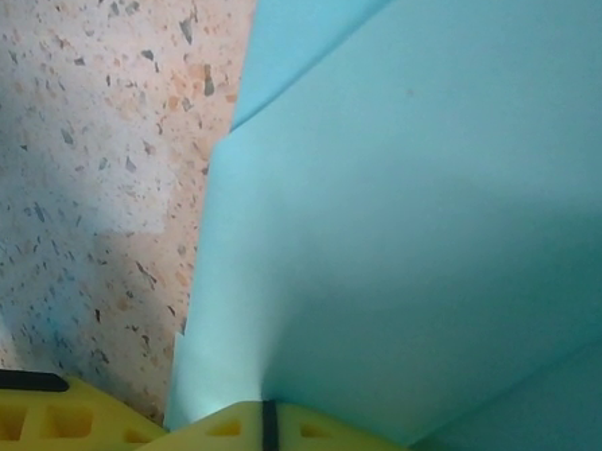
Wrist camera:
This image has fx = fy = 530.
What depth does the camera see the point at (179, 269) at in inches? Tell me briefly.

The distance from the camera to the point at (179, 269) is 3.9 inches.

What depth does the camera see the point at (323, 233) at in inches? Tell me briefly.

The distance from the camera to the point at (323, 233) is 3.0 inches.

What depth does the camera see the point at (294, 388) at in inches? Tell me briefly.

The distance from the camera to the point at (294, 388) is 3.4 inches.

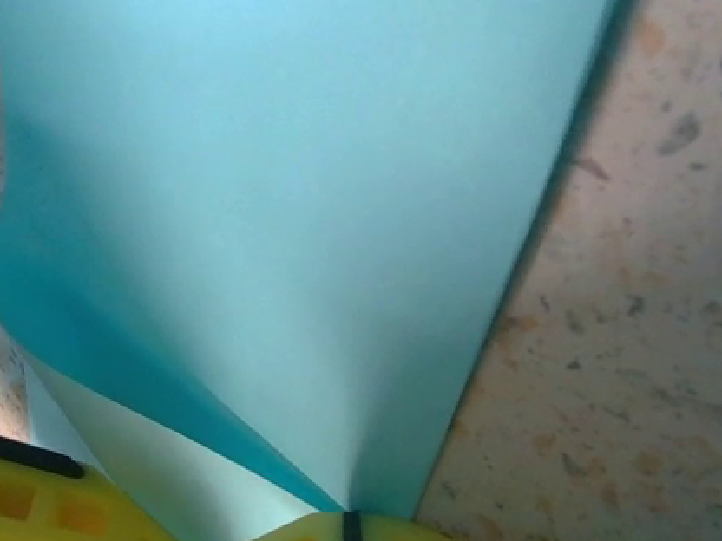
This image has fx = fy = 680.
What depth does the camera see the point at (537, 472) at in inches? Tell me briefly.

The distance from the camera to the point at (537, 472) is 2.8 inches.

What depth does the camera see the point at (547, 444) at in inches? Tell me briefly.

The distance from the camera to the point at (547, 444) is 2.7 inches.

What depth does the camera see the point at (313, 314) at in inches? Tell me briefly.

The distance from the camera to the point at (313, 314) is 3.3 inches.

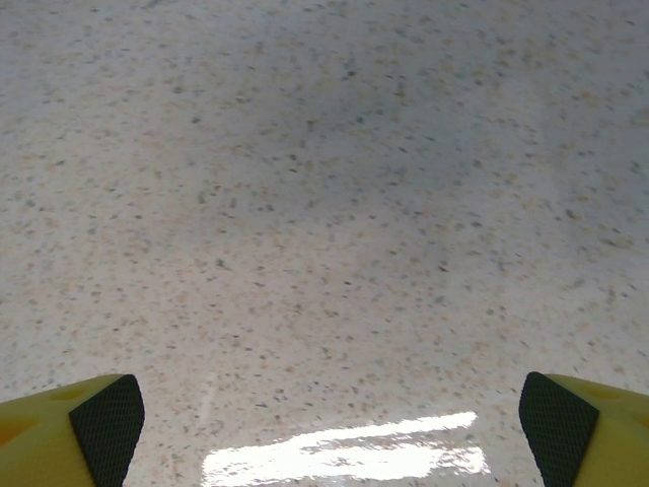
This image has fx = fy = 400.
What depth does the camera see the point at (320, 46) at in inches? Tell me briefly.

The distance from the camera to the point at (320, 46) is 6.8 inches.

What depth does the camera see the point at (558, 353) at in inches? Tell me briefly.

The distance from the camera to the point at (558, 353) is 6.2 inches.

What depth does the camera see the point at (419, 366) at in inches? Tell me briefly.

The distance from the camera to the point at (419, 366) is 6.6 inches.

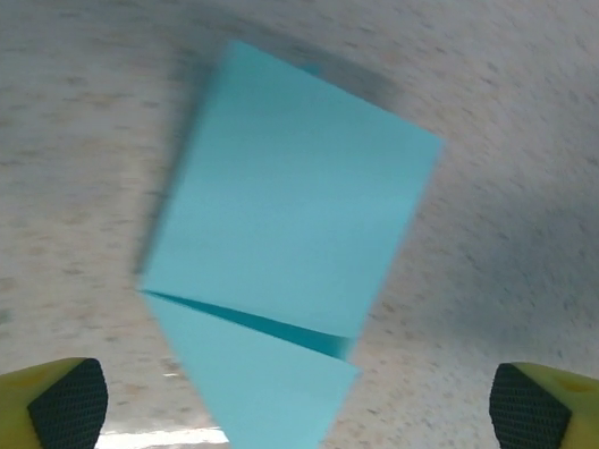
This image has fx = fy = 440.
What depth does the camera see the point at (133, 130) at in inches? Tell me briefly.

The distance from the camera to the point at (133, 130) is 6.5 inches.

What depth does the camera see the point at (236, 352) at in inches? Tell me briefly.

The distance from the camera to the point at (236, 352) is 7.0 inches.

What depth does the camera see the point at (524, 194) at in inches? Tell me briefly.

The distance from the camera to the point at (524, 194) is 10.4 inches.

